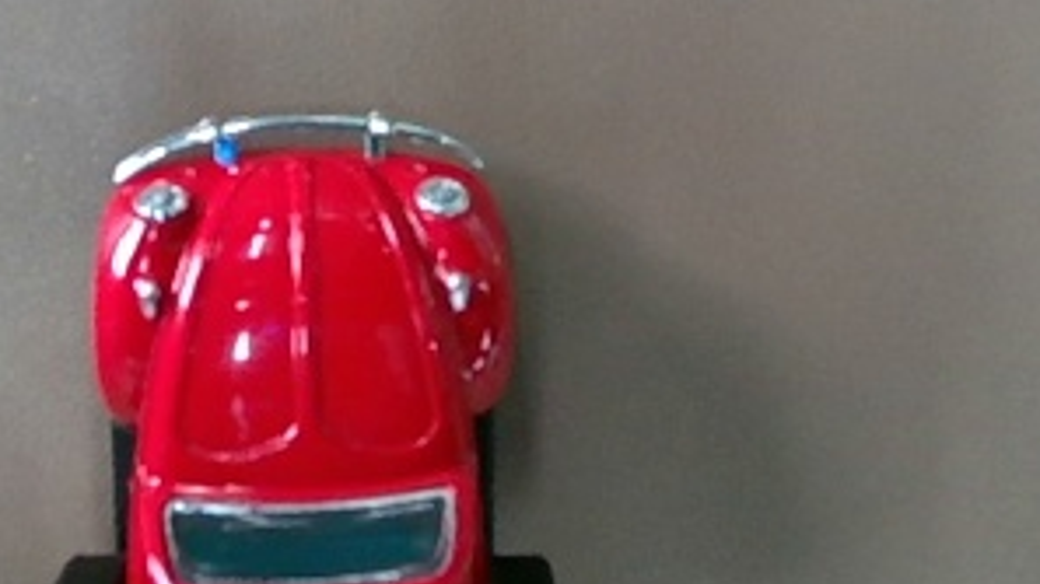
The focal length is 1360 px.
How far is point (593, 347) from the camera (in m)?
0.169
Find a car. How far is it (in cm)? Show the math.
Pixel: (302, 267)
Opposite edges: (120, 528), (484, 528)
Size in the image = 484 - 120 = 364 px
Actual size: about 3.5 cm
Distance = focal length * actual size / size in the image = 1360 * 3.5 / 364 = 13.1 cm
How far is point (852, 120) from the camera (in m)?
0.168
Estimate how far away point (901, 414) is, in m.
0.173
